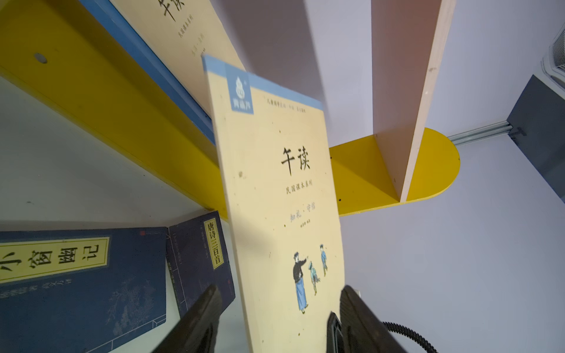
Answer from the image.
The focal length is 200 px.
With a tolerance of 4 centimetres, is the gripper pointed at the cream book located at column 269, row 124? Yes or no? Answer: No.
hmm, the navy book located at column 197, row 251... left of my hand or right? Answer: Left.
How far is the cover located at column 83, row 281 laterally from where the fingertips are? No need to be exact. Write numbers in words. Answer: Left twenty-one centimetres.
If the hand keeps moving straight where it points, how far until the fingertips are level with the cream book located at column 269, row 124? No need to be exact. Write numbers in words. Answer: Nine centimetres.
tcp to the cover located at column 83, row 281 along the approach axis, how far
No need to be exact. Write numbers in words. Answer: Eight centimetres.
